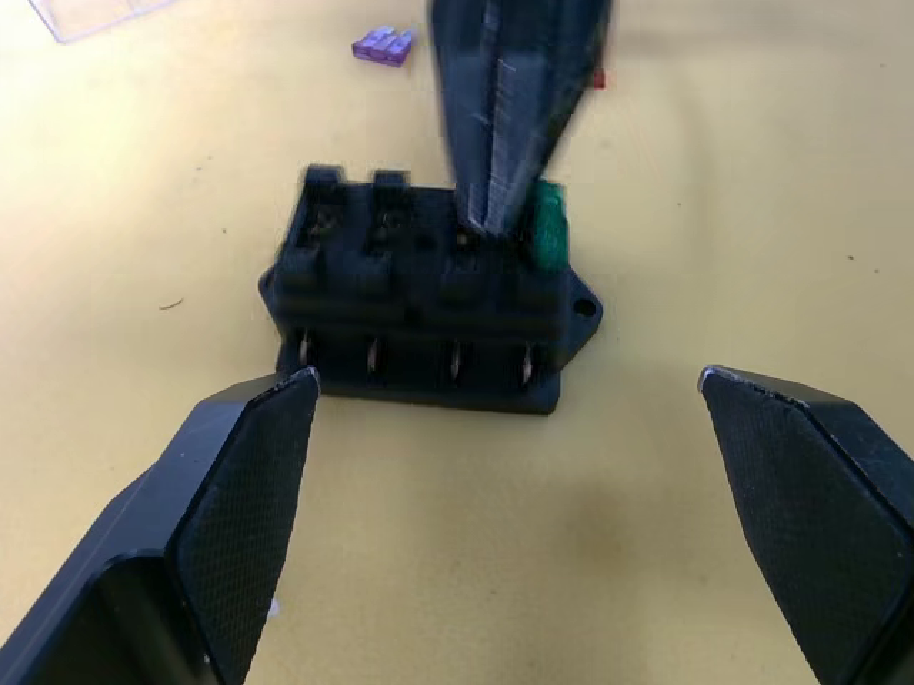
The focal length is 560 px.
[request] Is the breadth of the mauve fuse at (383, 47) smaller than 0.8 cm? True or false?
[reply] False
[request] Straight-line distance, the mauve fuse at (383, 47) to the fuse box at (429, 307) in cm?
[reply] 12.6
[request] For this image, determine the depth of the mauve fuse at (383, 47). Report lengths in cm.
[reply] 19.5
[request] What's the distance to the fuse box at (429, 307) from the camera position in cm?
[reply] 11.4
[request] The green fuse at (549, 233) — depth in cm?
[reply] 11.2
